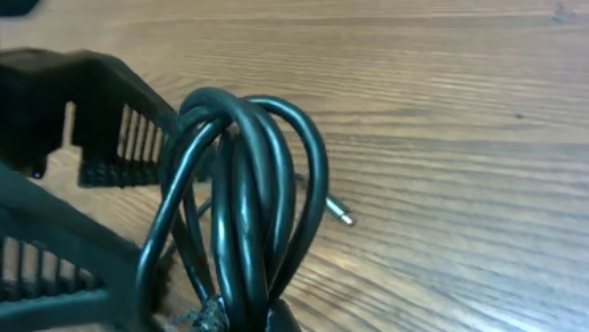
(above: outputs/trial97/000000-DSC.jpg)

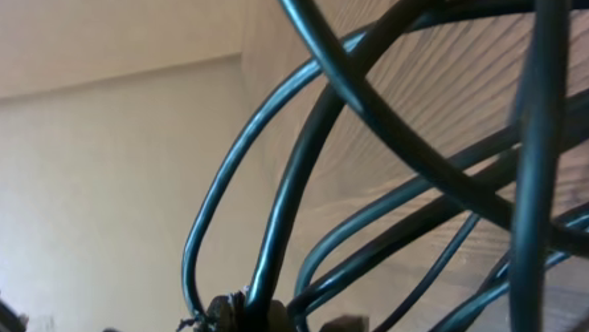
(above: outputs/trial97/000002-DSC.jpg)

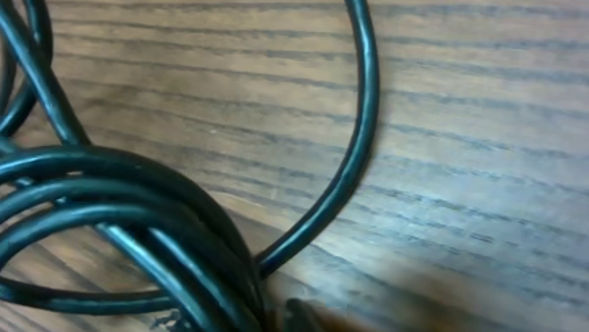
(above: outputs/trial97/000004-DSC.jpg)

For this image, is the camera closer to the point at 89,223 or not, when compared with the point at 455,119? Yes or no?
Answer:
yes
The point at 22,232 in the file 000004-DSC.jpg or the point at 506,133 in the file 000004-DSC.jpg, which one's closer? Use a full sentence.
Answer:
From the camera's viewpoint, the closer of the point at 506,133 in the file 000004-DSC.jpg and the point at 22,232 in the file 000004-DSC.jpg is the point at 22,232 in the file 000004-DSC.jpg.
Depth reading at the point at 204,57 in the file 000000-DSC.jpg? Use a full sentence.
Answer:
The point at 204,57 in the file 000000-DSC.jpg appears at a camera distance of 47cm.
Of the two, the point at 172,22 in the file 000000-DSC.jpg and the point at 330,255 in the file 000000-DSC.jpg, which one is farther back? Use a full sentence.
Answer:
Comparing the point at 330,255 in the file 000000-DSC.jpg and the point at 172,22 in the file 000000-DSC.jpg, the more distant object is the point at 172,22 in the file 000000-DSC.jpg.
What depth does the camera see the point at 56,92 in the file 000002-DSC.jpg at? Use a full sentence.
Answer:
Relative to the camera, the point at 56,92 in the file 000002-DSC.jpg sits at a depth of 94cm.
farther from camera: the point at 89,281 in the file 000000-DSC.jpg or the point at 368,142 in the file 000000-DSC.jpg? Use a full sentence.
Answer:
In terms of distance to the camera, between the point at 89,281 in the file 000000-DSC.jpg and the point at 368,142 in the file 000000-DSC.jpg the larger belongs to the point at 368,142 in the file 000000-DSC.jpg.
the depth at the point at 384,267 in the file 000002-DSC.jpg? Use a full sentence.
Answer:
The estimated depth of the point at 384,267 in the file 000002-DSC.jpg from the camera is 45cm.
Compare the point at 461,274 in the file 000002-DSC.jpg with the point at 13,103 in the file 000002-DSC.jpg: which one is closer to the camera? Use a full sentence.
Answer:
From the camera's viewpoint, the closer of the point at 461,274 in the file 000002-DSC.jpg and the point at 13,103 in the file 000002-DSC.jpg is the point at 461,274 in the file 000002-DSC.jpg.
